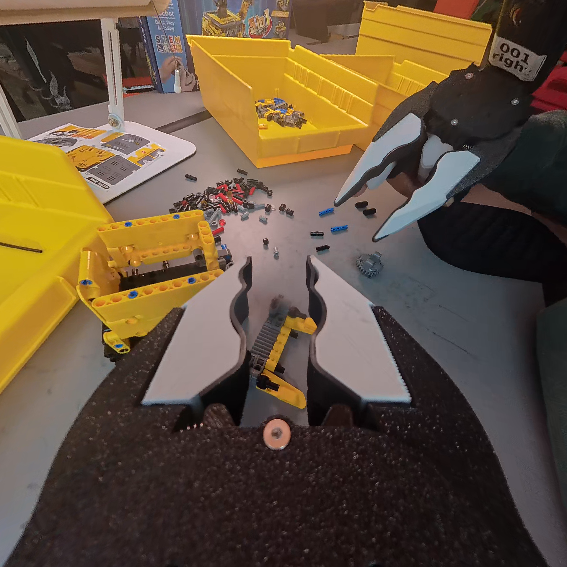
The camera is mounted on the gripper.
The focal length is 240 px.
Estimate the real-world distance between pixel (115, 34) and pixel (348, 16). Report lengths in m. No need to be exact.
A straight line from pixel (115, 34) to pixel (348, 16) would be 0.90 m long.
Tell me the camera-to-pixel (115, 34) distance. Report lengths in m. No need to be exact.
Pixel (115, 34) appears at a camera distance of 0.28 m.
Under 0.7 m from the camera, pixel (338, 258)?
Yes.
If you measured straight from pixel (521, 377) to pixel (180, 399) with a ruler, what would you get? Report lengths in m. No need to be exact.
From pixel (521, 377) to pixel (180, 399) it is 0.28 m.
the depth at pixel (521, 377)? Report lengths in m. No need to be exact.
The distance from the camera to pixel (521, 377) is 0.21 m.
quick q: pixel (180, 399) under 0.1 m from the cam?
Yes.
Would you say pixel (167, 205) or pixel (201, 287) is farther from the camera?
Ranking pixel (167, 205) and pixel (201, 287) by depth, the farther comes out as pixel (167, 205).
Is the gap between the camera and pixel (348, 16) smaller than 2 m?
Yes.
